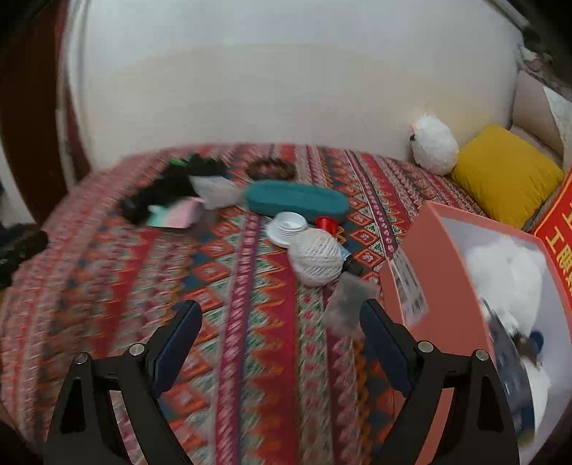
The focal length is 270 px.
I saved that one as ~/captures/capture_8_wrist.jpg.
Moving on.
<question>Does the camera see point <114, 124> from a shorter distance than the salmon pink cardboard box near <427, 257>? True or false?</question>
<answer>False.</answer>
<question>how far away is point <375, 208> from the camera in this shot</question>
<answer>Approx. 38 cm.</answer>
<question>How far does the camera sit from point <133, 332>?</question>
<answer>Approx. 19 cm.</answer>
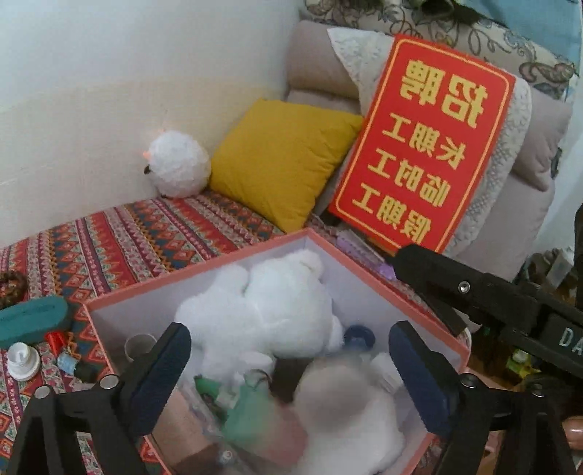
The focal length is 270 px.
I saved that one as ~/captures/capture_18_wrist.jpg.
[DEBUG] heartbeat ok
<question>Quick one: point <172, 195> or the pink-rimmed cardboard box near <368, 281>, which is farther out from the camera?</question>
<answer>Point <172, 195>.</answer>
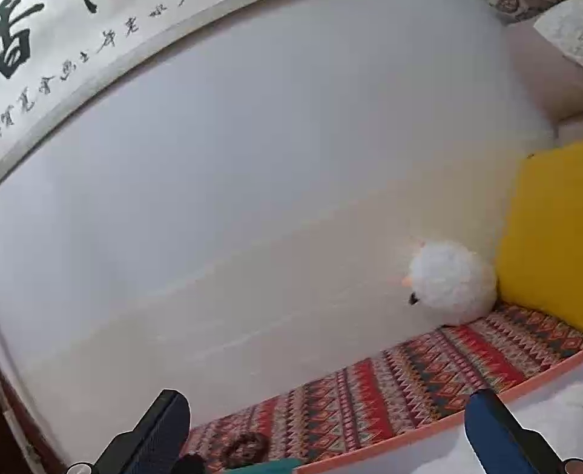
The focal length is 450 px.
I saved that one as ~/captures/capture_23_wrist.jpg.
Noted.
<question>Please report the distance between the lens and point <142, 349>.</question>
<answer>Approx. 84 cm.</answer>
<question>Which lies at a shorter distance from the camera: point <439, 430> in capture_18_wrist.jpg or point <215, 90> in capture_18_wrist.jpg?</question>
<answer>Point <439, 430> in capture_18_wrist.jpg.</answer>
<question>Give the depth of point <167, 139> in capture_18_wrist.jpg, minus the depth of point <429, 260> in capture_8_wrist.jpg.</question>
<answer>43 cm.</answer>
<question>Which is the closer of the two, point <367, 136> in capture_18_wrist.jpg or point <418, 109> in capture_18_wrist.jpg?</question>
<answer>Point <418, 109> in capture_18_wrist.jpg.</answer>
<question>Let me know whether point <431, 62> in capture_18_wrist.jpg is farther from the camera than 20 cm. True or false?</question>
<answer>True.</answer>
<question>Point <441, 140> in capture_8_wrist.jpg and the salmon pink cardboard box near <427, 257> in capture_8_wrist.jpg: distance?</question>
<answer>Approx. 53 cm.</answer>
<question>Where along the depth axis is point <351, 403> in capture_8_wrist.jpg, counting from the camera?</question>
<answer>Approx. 16 cm.</answer>
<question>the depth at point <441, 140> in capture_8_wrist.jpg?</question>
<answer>Approx. 50 cm.</answer>
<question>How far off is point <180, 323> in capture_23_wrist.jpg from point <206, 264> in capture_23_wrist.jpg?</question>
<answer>Approx. 15 cm.</answer>
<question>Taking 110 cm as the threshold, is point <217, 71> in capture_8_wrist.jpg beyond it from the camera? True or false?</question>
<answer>False.</answer>
